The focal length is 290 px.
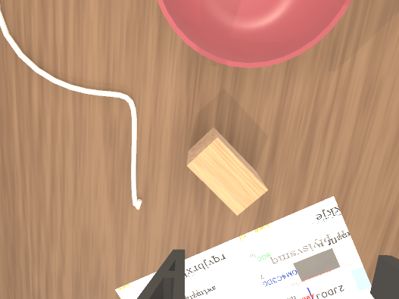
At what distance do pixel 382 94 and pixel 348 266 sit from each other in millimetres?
146

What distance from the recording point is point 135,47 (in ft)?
0.69

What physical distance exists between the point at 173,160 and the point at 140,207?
0.05 meters

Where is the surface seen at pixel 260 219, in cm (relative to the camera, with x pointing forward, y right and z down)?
(24.3, 5.1, 6.0)

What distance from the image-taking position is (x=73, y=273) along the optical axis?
25.4cm

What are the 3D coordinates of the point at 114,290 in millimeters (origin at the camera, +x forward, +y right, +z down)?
(258, -79, 132)

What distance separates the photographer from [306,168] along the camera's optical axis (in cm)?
23.3

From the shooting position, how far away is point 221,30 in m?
0.20

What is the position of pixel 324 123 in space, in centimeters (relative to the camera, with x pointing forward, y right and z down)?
(22.5, 9.5, -1.9)

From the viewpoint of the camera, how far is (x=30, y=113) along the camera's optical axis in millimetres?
220

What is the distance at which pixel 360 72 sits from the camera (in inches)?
8.52

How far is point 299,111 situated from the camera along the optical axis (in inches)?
8.76

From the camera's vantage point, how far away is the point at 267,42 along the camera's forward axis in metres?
0.20

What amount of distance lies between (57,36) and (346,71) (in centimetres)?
21.3

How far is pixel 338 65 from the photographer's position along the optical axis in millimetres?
215
